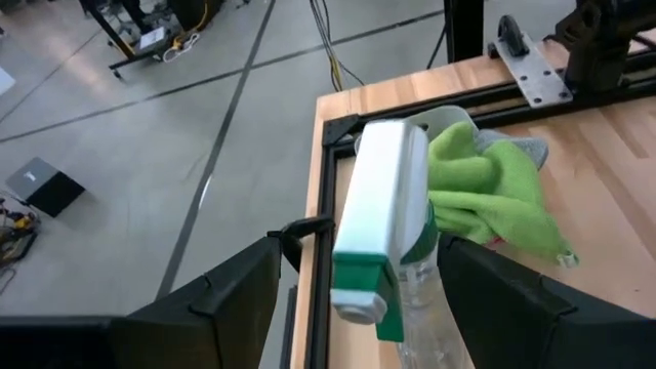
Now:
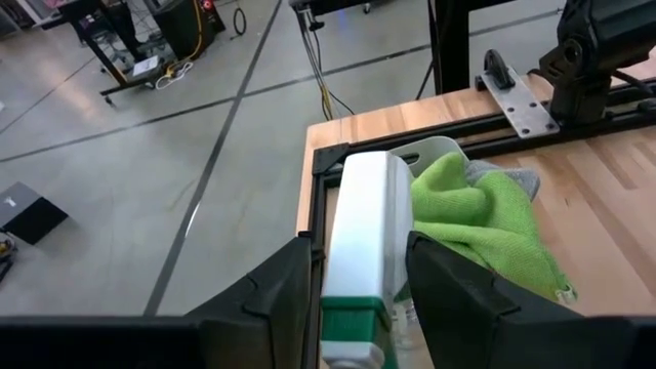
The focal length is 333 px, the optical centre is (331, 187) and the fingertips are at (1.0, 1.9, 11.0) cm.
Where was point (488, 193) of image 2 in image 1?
[495, 162]
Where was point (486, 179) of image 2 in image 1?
[494, 149]
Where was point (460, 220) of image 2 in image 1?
[467, 188]
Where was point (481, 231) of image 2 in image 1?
[487, 198]
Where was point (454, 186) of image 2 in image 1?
[462, 155]
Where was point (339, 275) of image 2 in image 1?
[351, 235]
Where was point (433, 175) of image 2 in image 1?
[441, 145]
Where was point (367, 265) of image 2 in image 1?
[376, 228]
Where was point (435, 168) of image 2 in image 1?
[443, 138]
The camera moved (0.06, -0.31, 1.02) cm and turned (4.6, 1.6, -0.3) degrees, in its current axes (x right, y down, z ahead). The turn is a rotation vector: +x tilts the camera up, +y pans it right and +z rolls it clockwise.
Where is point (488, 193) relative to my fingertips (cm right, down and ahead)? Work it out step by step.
In image 1: (495, 162)
Lens distortion: small
Without the rotation = (495, 162) rotated by (-4.6, -1.6, 0.3) degrees = (483, 190)
Shift in x = 483 - 488 = -5 px, too small to triangulate
Estimated depth ≈ 29.7 cm
Right of the camera = (x - centre x) × depth / focal length = (488 - 331) × 29.7 / 333 = 14.0 cm
Down from the camera = (y - centre y) × depth / focal length = (193 - 187) × 29.7 / 333 = 0.5 cm
From the fingertips = (right, down, depth) - fingertips = (14.0, 0.5, 29.7) - (1.0, 1.9, 11.0) = (13.0, -1.4, 18.7) cm
Between the fingers? no
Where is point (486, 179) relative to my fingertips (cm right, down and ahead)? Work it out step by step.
In image 1: (494, 149)
Lens distortion: small
Without the rotation = (494, 149) rotated by (-4.6, -1.6, 0.3) degrees = (482, 177)
Shift in x = 482 - 486 = -4 px, too small to triangulate
Estimated depth ≈ 30.5 cm
Right of the camera = (x - centre x) × depth / focal length = (486 - 331) × 30.5 / 333 = 14.2 cm
Down from the camera = (y - centre y) × depth / focal length = (179 - 187) × 30.5 / 333 = -0.7 cm
From the fingertips = (right, down, depth) - fingertips = (14.2, -0.7, 30.5) - (1.0, 1.9, 11.0) = (13.2, -2.6, 19.5) cm
Between the fingers? no
